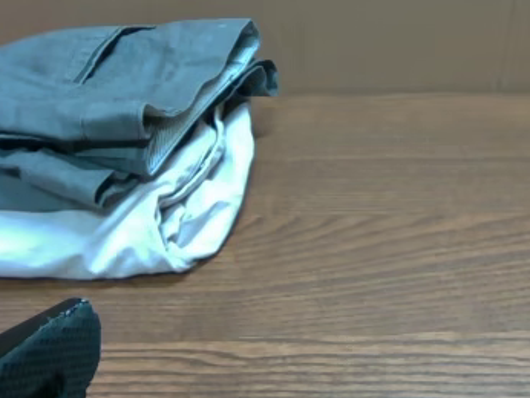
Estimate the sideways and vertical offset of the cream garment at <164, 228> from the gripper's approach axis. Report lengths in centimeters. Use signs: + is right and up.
(-12.0, -12.6)
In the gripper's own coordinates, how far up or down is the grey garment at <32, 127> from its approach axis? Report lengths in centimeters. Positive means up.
-4.6
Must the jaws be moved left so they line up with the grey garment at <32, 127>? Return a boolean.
True
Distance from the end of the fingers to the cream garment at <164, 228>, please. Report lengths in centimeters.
27.6
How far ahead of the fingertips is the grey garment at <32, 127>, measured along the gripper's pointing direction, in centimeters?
20.4
